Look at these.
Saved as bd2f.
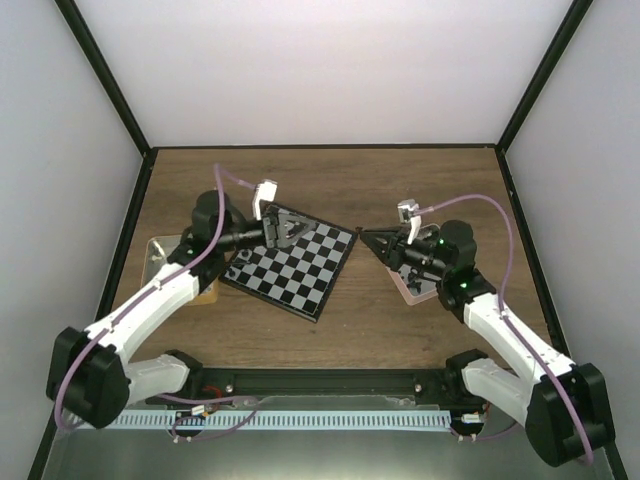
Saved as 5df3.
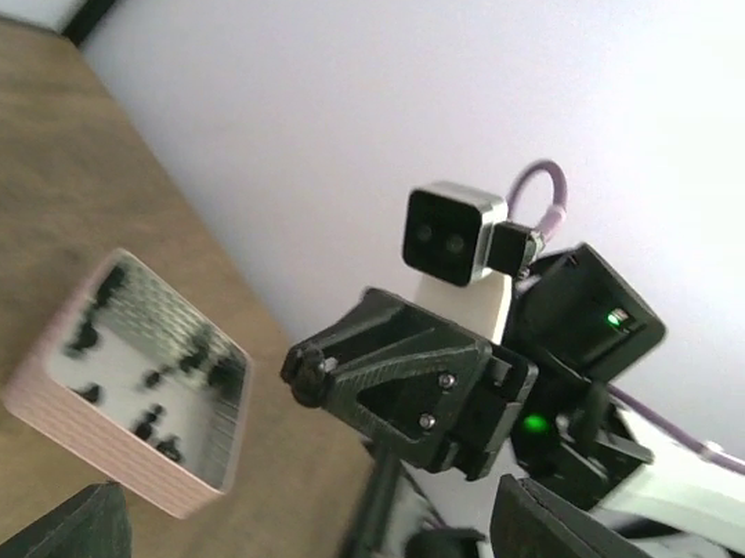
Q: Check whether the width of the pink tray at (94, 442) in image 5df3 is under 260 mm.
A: Yep
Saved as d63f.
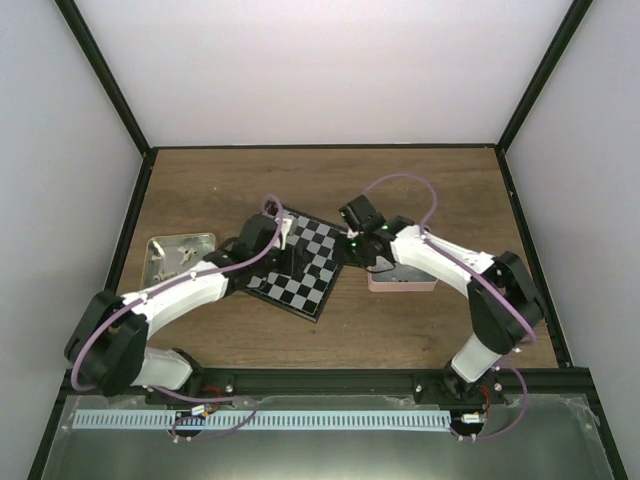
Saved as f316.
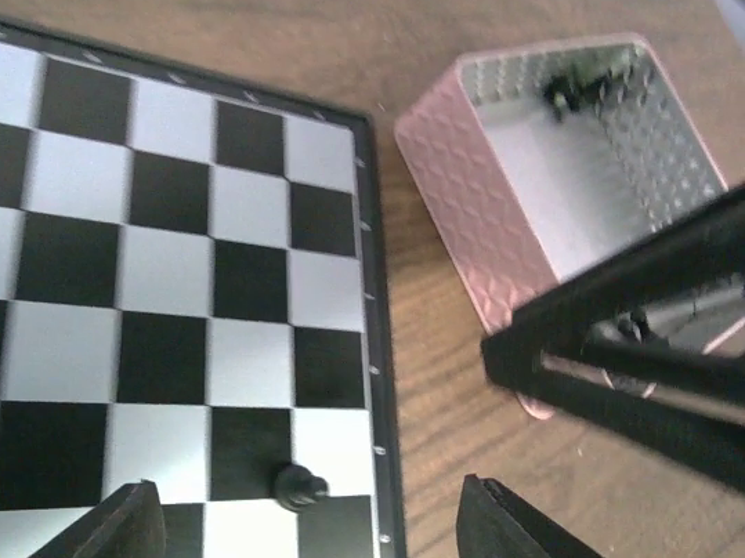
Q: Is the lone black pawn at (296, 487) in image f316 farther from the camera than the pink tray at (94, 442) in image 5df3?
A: Nope
